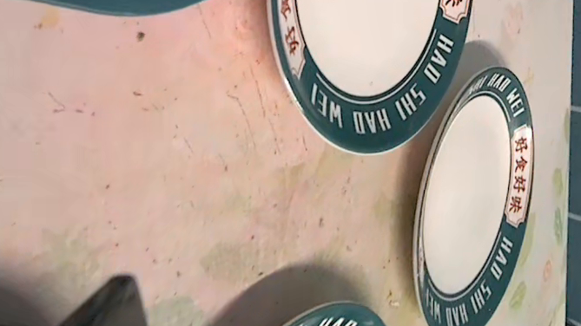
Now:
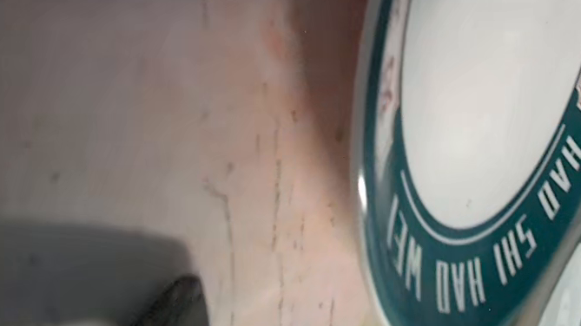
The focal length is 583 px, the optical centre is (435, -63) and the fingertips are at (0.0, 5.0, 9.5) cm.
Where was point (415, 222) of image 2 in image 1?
[332, 94]
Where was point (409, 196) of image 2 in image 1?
[324, 83]
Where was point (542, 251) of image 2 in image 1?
[431, 99]
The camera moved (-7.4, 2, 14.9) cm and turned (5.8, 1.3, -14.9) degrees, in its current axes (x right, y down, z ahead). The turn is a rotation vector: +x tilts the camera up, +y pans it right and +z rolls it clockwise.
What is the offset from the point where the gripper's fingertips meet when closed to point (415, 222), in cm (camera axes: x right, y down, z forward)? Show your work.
Same point in image 1: (332, 94)
Lens distortion: small
With the camera's turn undone = (332, 94) rotated by (-5.8, -1.3, 14.9) degrees = (269, 124)
Disparity in x = 269 − 415 = -146 px
Pixels from centre = 269 − 435 = -166 px
Depth = (focal length × move right − pixels from centre × move ahead) / disparity = (583 × (-7.4) − (-166) × 14.9) / (-146) = (-4314.2 − (-2473.4)) / (-146) = -1840.8 / (-146) = 12.6 cm
Right of the camera ≈ -0.4 cm
Down from the camera ≈ 5.8 cm
Offset = (right, down, depth) − fingertips = (-0.4, 5.8, 12.6) − (0.0, 5.0, 9.5) = (-0.4, 0.8, 3.1) cm
Is that point where the fingertips would close? no
